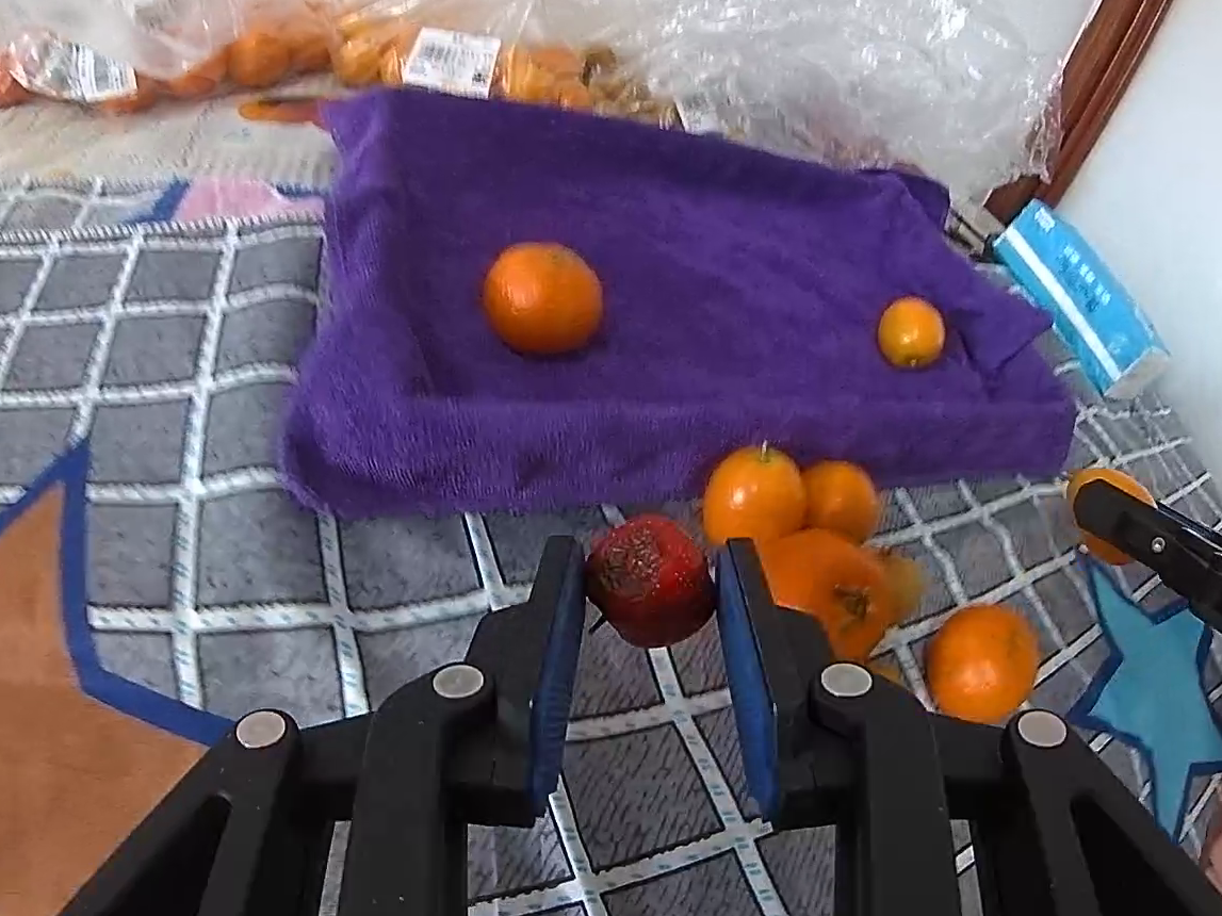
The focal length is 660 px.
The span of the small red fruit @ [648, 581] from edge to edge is 21mm.
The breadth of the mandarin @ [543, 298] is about 41mm.
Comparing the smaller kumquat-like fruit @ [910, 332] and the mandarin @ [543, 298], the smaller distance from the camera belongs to the mandarin.
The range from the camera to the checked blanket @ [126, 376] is 159mm.
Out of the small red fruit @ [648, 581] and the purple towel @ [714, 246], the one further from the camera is the purple towel.
